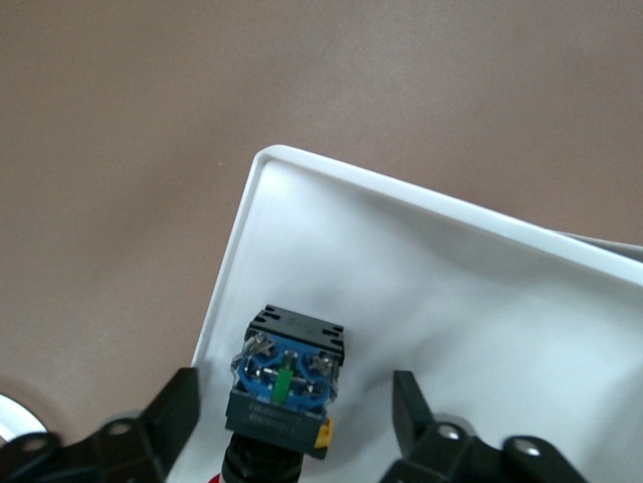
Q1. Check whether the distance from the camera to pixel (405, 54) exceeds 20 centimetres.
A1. yep

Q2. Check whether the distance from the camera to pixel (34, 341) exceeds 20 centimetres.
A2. yep

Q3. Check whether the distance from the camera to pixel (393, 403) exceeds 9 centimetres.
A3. yep

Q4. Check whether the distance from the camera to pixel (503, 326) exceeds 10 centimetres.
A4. yep

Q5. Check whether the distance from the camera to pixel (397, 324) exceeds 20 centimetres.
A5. nope

